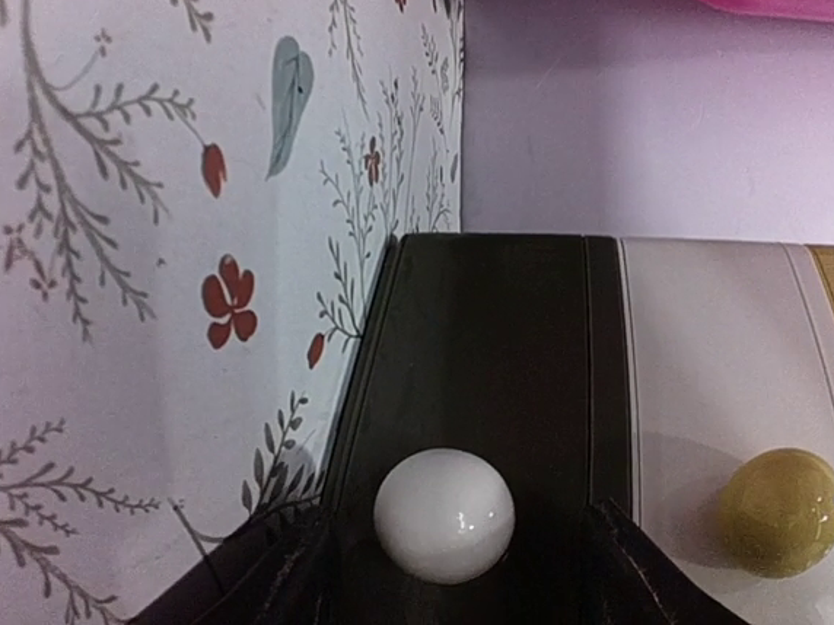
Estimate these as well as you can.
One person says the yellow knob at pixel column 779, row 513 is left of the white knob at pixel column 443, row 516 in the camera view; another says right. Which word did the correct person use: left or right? right
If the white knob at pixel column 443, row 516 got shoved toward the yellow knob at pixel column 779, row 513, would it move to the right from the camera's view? yes
